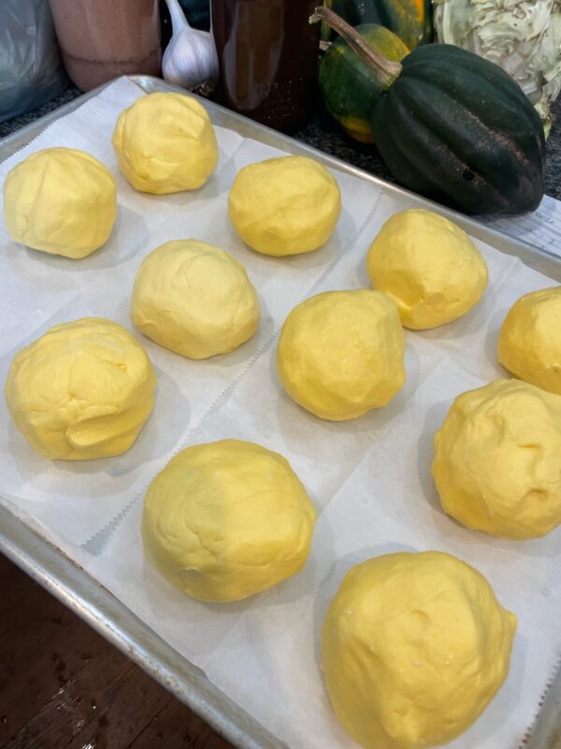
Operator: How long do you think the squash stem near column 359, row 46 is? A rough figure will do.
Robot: 3 inches
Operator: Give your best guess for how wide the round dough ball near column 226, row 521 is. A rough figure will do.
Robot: 4 inches
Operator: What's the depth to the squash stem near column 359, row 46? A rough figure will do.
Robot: 25 inches
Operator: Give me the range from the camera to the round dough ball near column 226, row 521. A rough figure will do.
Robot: 19 inches
